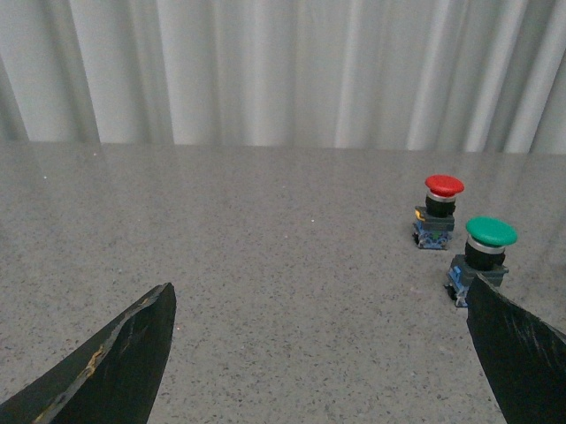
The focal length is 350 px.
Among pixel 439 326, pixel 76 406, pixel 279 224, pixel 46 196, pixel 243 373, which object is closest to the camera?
pixel 76 406

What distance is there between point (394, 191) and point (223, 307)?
325 mm

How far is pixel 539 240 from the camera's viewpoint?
406 mm

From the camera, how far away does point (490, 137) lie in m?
0.69

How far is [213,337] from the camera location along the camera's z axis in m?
0.28

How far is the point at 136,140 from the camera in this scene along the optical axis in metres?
0.72

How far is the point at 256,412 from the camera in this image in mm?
225

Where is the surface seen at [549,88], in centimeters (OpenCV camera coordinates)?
(48.4, -23.3, 63.5)

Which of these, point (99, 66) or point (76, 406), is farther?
point (99, 66)

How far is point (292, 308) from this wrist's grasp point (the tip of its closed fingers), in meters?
0.21

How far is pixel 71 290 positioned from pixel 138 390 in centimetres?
29.5

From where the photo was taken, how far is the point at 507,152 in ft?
2.30

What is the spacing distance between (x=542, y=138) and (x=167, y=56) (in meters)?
0.73

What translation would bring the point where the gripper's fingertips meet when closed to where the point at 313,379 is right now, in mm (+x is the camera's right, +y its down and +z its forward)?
(13, 92, 145)

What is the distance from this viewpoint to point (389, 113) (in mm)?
672

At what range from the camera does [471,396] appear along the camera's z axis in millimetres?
236

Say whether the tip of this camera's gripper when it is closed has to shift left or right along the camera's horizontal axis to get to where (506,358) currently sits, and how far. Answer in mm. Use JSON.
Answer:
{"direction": "right", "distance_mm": 44}

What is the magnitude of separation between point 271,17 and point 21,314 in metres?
0.56

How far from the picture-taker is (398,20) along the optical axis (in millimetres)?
601

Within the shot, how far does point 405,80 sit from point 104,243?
0.57m

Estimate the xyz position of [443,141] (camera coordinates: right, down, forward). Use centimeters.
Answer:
(31.9, -15.0, 69.8)

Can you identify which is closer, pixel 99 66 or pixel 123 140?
pixel 99 66

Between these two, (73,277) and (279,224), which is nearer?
(73,277)

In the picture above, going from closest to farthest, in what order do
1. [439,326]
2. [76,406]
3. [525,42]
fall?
[76,406] → [439,326] → [525,42]

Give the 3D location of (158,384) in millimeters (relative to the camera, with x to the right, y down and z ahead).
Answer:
(-32, 43, 90)

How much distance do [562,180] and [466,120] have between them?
0.20 meters

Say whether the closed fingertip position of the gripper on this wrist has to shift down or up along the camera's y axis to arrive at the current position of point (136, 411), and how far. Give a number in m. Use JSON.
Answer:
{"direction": "down", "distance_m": 0.023}
